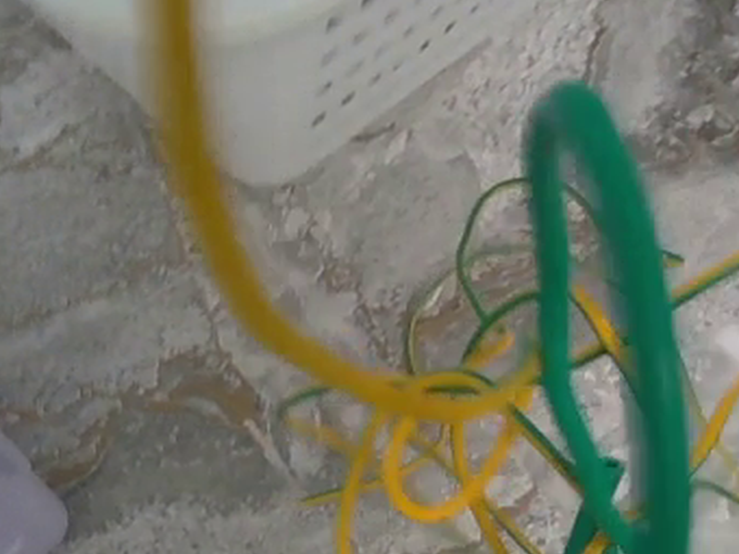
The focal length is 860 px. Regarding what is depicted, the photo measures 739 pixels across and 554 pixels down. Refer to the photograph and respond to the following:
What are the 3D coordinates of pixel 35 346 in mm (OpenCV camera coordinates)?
(-91, 20, 249)

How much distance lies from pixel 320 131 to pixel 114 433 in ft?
0.330

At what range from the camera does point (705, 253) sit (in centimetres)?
25.8

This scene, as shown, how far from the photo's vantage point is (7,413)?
238 millimetres

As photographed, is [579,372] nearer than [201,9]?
No

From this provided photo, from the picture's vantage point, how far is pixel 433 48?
26.9cm

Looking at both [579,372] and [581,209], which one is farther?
[581,209]

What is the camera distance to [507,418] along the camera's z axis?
0.744ft

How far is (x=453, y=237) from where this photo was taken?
0.264m

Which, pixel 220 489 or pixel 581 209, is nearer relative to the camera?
pixel 220 489

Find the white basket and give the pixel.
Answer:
(353, 3)

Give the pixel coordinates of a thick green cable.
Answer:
[644,396]

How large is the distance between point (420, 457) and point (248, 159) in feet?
0.315

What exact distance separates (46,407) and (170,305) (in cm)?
4.3

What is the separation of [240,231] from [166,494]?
0.083m

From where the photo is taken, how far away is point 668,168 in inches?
10.90

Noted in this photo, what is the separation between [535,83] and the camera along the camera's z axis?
29.8cm

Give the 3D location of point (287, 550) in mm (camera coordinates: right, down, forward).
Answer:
(-21, 69, 214)

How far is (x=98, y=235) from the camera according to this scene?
0.269m
